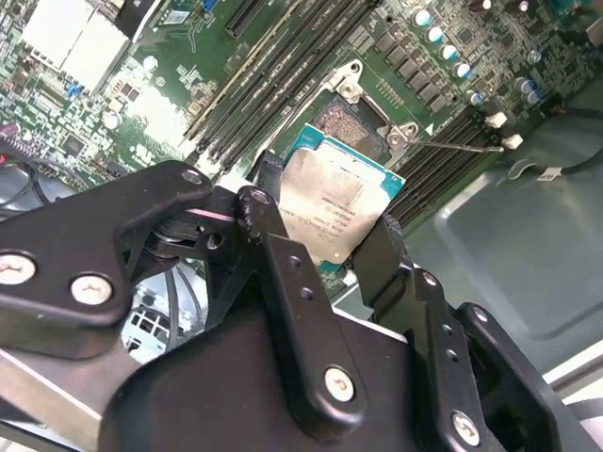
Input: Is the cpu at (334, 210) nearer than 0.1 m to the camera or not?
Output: No.
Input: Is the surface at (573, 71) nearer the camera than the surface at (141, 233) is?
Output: No.
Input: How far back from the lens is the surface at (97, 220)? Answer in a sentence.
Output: As far as I can tell, the surface at (97, 220) is 0.076 m from the camera.
